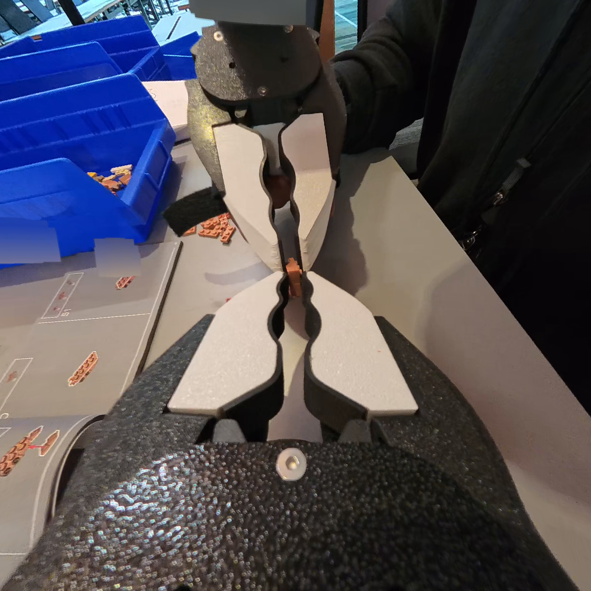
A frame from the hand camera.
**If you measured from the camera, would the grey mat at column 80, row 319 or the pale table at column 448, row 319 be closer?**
The pale table

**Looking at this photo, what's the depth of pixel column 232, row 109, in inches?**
About 5.9 in

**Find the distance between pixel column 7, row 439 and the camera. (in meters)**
About 0.145 m

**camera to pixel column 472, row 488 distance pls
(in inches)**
About 1.9 in

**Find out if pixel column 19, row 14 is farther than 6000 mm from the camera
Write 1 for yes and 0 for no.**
0

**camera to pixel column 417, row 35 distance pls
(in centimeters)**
About 26.0 cm

